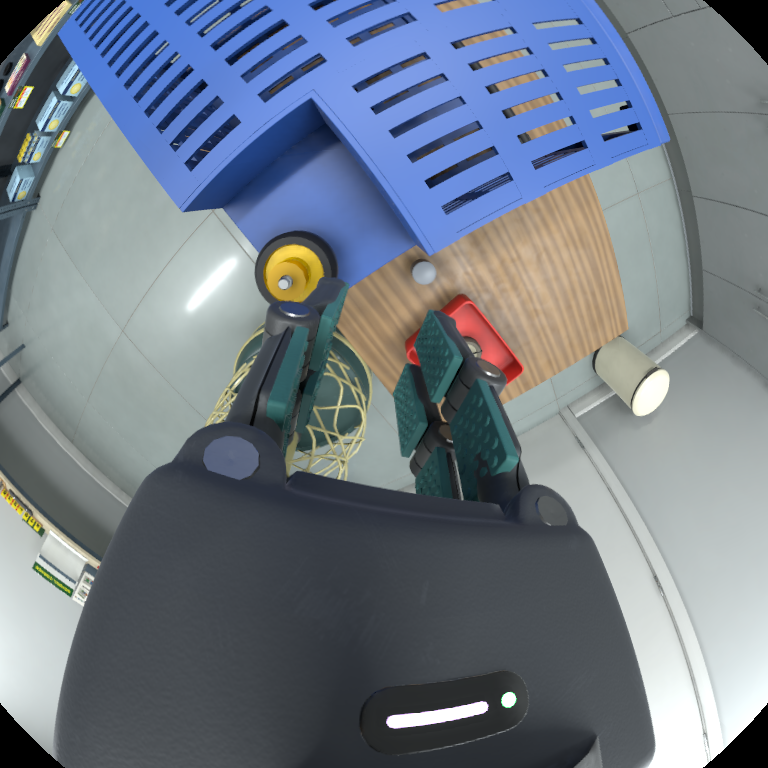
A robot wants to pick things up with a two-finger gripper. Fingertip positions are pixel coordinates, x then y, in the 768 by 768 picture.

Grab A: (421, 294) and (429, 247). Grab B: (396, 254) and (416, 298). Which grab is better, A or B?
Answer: A

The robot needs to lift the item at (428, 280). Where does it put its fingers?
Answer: [[407, 280], [436, 259]]

